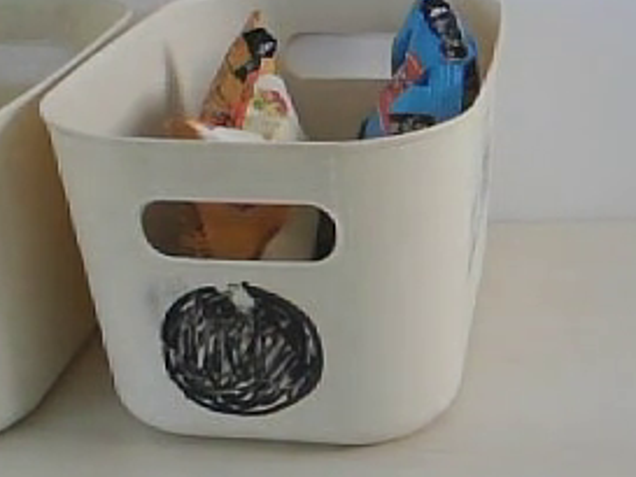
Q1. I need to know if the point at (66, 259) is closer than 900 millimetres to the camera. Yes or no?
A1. yes

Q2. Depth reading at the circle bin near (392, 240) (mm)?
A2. 440 millimetres

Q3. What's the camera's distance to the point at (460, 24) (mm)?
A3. 579 millimetres

